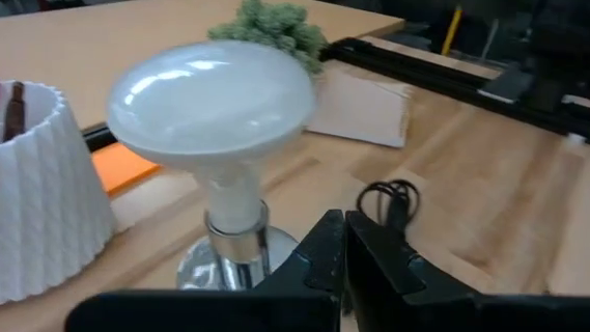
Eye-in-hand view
> What's the z-distance of the point at (193, 82) from the camera? (in inches)
Approximately 6.0 inches.
> What distance separates the point at (28, 263) from the point at (352, 85)? (in inches)
That's roughly 17.9 inches.
> Find the real distance, not the image one, between the point at (193, 82) and the point at (534, 95). (in inches)
19.4 inches or so.
> camera to the point at (28, 202) distance pls
(in inches)
Its depth is about 8.3 inches.
